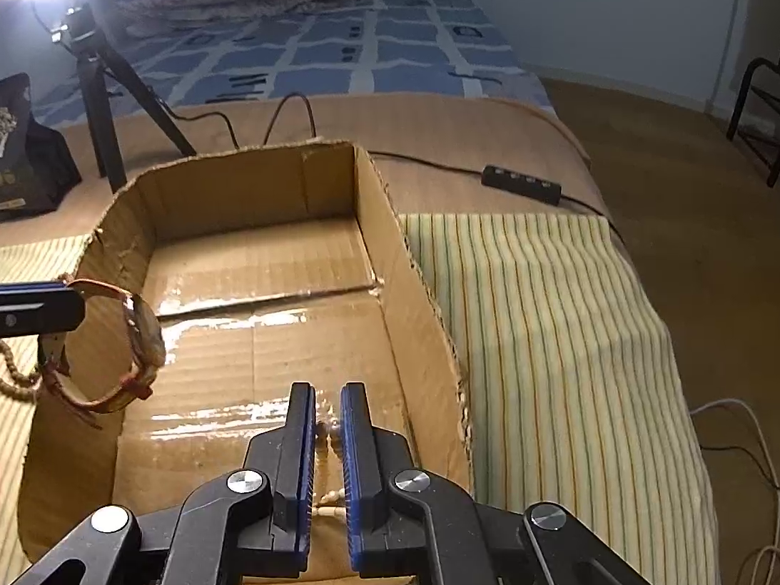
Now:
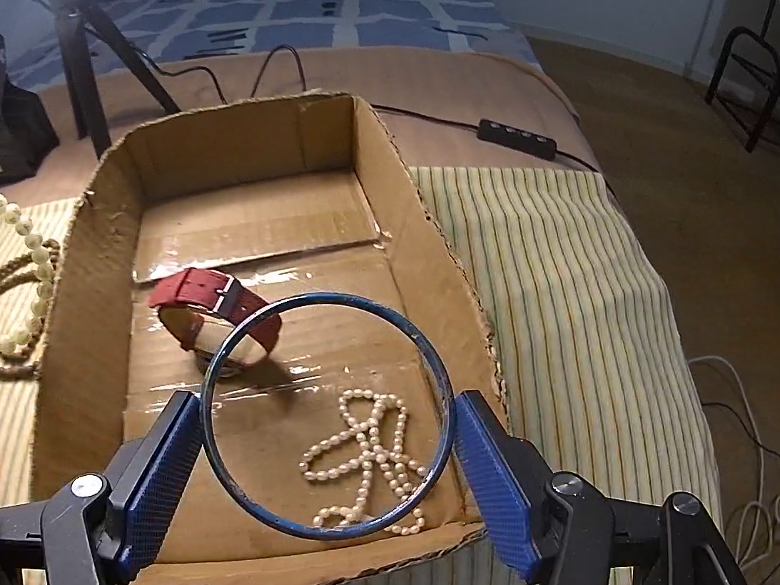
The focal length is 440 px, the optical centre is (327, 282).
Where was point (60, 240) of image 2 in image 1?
[70, 274]
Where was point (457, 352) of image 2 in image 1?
[433, 397]
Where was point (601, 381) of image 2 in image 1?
[591, 428]
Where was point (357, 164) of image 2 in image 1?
[358, 211]
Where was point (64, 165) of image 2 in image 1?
[84, 202]
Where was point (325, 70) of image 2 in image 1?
[335, 117]
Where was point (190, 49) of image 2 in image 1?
[211, 93]
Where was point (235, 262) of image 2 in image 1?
[234, 303]
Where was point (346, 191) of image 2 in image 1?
[345, 238]
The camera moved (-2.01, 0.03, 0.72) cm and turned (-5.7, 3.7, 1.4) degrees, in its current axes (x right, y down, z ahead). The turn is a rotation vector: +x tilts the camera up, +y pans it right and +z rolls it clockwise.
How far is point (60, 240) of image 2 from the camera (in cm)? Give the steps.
In image 1: (70, 274)
Lens distortion: too large to triangulate
Depth ≈ 28.8 cm
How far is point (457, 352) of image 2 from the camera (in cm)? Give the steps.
In image 1: (433, 397)
Lens distortion: small
Without the rotation = (433, 397) rotated by (5.7, -3.7, -1.4) degrees = (404, 348)
Parallax in x = 404 - 457 = -53 px
Pixels from centre = 404 - 327 = 77 px
Depth = (focal length · move right - pixels from centre · move ahead) / parallax = (440 · (-2.01) - 77 · 0.72) / (-53) = (-884.4 - 55.44) / (-53) = -939.84 / (-53) = 17.7 cm
